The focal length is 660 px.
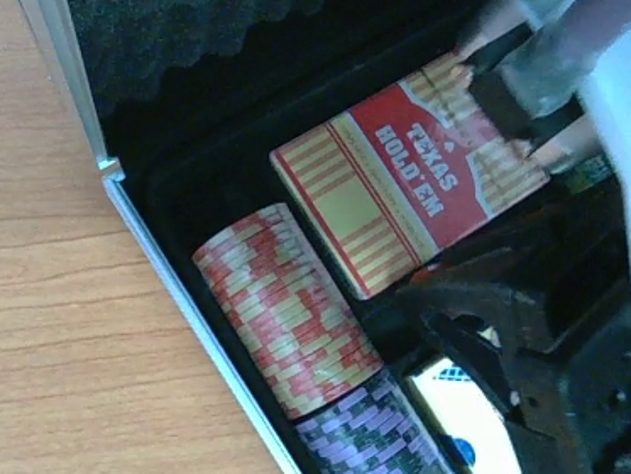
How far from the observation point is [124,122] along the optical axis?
0.223 metres

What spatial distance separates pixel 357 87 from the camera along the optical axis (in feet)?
0.839

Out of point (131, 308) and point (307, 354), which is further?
point (131, 308)

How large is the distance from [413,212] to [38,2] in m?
0.176

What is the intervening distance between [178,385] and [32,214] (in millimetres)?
88

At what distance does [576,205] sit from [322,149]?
0.097 meters

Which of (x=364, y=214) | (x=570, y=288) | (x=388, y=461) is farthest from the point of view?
(x=364, y=214)

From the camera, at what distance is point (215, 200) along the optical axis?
24.8cm

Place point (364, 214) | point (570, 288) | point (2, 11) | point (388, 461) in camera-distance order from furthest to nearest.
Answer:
point (2, 11) > point (364, 214) > point (388, 461) > point (570, 288)

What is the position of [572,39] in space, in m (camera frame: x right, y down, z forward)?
(0.046, -0.035, 0.123)

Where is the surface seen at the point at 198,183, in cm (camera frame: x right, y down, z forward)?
(-4.3, -1.9, 24.3)

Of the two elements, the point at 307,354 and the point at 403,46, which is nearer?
the point at 307,354

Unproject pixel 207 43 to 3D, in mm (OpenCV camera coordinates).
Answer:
(-36, -63, 219)

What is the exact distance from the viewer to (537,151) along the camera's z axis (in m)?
0.143

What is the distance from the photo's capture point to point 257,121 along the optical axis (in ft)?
0.779

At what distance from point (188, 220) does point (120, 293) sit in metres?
0.042

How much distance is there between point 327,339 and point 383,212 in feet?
0.189

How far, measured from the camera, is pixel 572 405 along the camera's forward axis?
13.2cm

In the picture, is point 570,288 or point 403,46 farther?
point 403,46

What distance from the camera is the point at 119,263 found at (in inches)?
10.07

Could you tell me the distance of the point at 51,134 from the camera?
10.34 inches

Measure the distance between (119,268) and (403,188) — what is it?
11.4 centimetres

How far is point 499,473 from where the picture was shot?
23.7 cm
